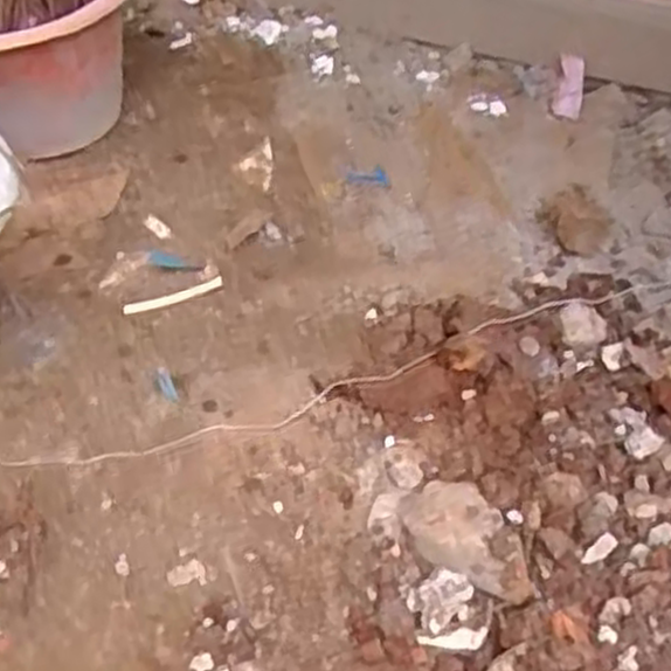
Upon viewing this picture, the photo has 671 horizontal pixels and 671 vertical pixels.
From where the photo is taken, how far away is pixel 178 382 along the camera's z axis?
0.77 meters

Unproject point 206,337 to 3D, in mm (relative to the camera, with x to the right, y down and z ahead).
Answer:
(-109, 1, 784)

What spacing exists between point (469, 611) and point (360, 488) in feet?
0.40

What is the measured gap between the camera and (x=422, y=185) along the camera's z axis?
965mm

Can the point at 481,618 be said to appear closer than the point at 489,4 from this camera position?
Yes

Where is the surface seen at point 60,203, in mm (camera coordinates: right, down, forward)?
(-266, -128, 893)

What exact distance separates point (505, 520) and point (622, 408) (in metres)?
0.14

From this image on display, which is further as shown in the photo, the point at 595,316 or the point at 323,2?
the point at 323,2

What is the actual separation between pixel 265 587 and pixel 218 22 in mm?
687

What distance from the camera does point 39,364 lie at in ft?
2.44

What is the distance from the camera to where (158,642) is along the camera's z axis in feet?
2.00

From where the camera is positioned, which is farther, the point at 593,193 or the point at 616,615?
the point at 593,193

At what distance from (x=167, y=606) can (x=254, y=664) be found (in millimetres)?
79

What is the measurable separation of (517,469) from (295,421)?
0.17 metres

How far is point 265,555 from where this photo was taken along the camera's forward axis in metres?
0.64

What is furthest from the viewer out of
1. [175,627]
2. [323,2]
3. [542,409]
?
[323,2]

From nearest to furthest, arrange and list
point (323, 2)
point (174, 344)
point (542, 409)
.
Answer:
point (542, 409)
point (174, 344)
point (323, 2)

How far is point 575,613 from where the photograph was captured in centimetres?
55.3

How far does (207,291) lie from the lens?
2.606ft

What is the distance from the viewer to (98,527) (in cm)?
69.6

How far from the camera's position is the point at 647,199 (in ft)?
2.90

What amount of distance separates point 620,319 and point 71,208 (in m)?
0.52

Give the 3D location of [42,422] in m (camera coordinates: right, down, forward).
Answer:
(-0.225, 0.067, 0.716)
